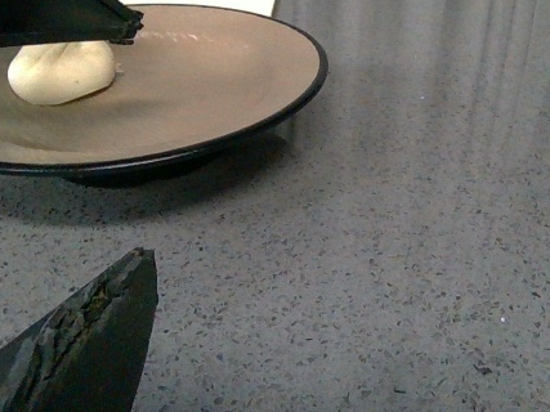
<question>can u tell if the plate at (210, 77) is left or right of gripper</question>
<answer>left</answer>
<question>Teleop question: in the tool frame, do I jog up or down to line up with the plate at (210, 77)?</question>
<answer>down</answer>
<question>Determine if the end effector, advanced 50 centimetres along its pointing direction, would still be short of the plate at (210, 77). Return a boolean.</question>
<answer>false</answer>
